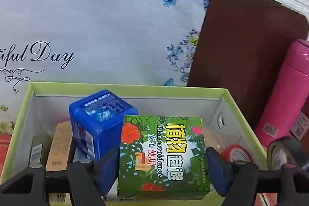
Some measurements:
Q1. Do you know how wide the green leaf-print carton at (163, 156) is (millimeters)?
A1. 53mm

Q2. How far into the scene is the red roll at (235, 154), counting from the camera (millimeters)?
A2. 251mm

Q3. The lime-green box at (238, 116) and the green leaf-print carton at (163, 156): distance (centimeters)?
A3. 18.8cm

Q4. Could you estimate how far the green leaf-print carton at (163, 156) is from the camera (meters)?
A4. 0.135m

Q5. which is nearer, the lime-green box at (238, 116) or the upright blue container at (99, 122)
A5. the upright blue container

